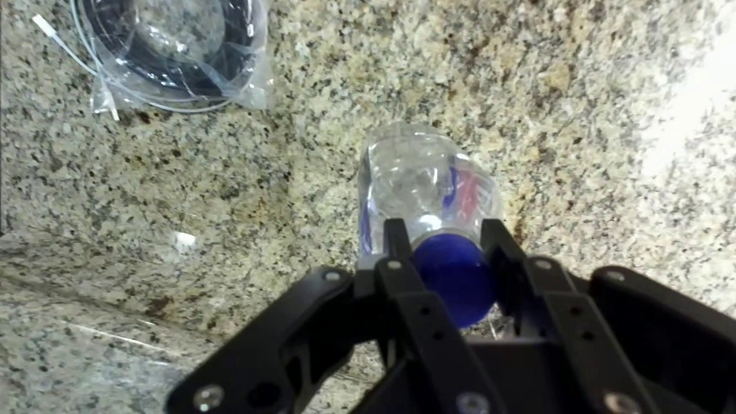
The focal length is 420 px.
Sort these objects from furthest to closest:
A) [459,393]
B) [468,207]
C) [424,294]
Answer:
[468,207], [424,294], [459,393]

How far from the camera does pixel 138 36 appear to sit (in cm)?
36.2

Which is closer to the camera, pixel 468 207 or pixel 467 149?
pixel 468 207

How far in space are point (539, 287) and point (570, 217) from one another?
0.340 meters

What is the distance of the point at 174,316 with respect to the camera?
399 millimetres

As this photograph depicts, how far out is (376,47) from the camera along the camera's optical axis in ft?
1.184

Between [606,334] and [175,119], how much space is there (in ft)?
1.296

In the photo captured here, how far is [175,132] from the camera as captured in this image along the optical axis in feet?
1.300

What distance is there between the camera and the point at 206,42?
363mm

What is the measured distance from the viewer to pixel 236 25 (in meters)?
0.357

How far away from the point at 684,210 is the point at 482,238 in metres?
0.361

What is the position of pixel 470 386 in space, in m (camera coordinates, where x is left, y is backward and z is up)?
(-0.017, -0.072, -0.031)

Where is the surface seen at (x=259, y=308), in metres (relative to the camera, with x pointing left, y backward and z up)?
(0.119, -0.449, -0.107)

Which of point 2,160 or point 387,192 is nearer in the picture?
point 387,192

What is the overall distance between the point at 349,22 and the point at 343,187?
5.88 inches

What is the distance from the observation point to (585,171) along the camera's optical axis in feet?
1.316

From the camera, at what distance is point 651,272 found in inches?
17.47

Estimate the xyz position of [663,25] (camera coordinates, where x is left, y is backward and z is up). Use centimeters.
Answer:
(-24.2, -34.8, 15.1)

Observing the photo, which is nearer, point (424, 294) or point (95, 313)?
point (424, 294)

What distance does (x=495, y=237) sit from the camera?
15.4 cm

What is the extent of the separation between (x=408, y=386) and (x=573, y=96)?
36.3cm

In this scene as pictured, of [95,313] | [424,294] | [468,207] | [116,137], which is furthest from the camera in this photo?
[116,137]

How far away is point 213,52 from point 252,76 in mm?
38
